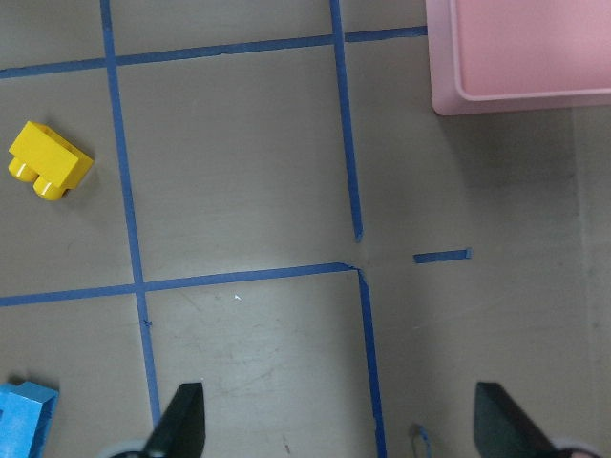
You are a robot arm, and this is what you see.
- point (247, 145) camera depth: 46.8 centimetres
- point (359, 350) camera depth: 47.9 centimetres
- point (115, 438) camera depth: 48.6 centimetres
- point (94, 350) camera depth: 48.1 centimetres
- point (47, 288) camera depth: 47.8 centimetres
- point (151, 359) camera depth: 48.1 centimetres
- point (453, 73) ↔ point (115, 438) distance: 50.4 centimetres
